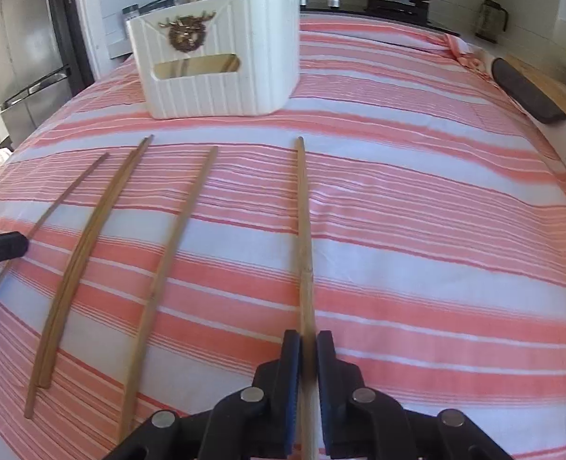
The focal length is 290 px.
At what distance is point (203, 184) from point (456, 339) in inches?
7.32

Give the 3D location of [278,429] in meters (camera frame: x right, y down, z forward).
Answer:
(-0.002, 0.047, 0.057)

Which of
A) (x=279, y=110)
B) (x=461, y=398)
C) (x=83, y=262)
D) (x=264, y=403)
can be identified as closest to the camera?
(x=264, y=403)

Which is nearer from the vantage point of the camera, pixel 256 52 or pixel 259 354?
pixel 259 354

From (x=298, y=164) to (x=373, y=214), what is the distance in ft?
0.22

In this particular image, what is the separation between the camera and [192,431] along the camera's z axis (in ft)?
0.19

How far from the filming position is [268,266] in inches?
5.98

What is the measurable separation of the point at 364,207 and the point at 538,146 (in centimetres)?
27.2

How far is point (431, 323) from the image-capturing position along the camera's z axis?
0.12m

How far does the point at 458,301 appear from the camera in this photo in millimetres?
129

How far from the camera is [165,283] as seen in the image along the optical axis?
0.15m

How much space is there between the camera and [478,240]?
0.15 meters

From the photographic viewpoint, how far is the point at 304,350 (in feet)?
0.39

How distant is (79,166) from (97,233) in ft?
0.43

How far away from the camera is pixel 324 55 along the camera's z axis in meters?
0.41

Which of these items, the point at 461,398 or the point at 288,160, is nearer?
the point at 461,398

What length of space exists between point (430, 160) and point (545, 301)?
14.1 cm

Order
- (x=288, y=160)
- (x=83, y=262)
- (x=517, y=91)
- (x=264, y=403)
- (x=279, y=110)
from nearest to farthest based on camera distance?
1. (x=264, y=403)
2. (x=83, y=262)
3. (x=288, y=160)
4. (x=279, y=110)
5. (x=517, y=91)

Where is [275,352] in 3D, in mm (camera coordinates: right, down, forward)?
(-4, 55, 121)

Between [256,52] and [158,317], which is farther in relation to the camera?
[256,52]

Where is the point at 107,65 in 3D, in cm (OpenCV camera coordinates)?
(-56.6, -53.8, 68.1)

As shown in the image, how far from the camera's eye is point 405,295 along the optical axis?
0.14 metres

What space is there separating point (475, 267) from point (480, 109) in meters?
0.27
